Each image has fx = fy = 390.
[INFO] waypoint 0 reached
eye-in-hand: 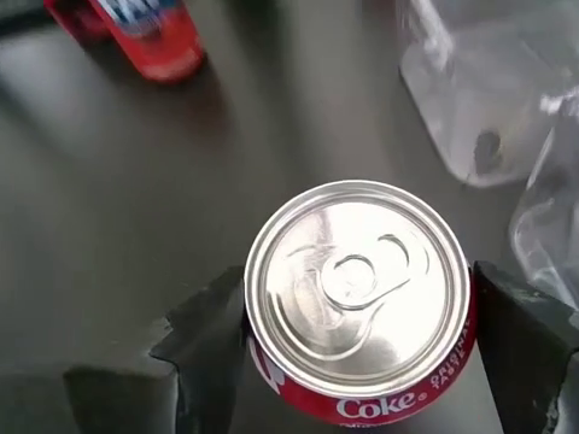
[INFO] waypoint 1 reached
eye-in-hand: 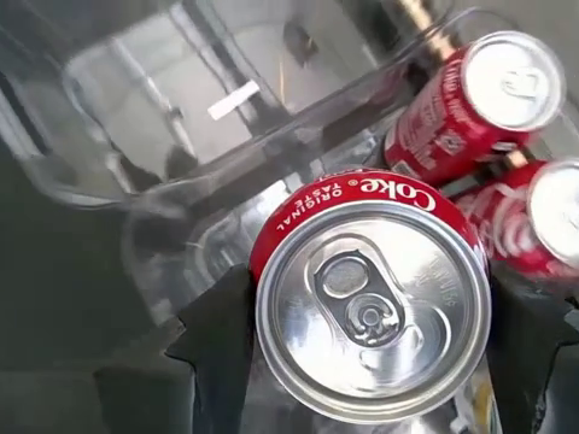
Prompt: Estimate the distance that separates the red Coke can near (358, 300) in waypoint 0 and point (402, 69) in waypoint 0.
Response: around 28.9 centimeters

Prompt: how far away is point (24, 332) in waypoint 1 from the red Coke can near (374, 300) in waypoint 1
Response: around 29.0 centimeters

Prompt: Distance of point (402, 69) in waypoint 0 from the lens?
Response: around 33.3 centimeters

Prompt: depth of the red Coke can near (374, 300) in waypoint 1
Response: around 9.1 centimeters

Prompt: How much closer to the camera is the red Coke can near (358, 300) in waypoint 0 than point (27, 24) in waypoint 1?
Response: 22.4 centimeters

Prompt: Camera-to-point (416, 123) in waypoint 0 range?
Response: around 31.1 centimeters

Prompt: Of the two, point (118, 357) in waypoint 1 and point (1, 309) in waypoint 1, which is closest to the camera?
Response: point (118, 357) in waypoint 1

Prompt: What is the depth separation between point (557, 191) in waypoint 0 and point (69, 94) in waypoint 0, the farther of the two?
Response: around 13.7 centimeters

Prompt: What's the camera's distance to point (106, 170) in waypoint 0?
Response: around 34.7 centimeters

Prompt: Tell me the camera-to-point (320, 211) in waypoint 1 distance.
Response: around 9.2 centimeters

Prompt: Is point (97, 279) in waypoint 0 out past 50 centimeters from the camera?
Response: nope

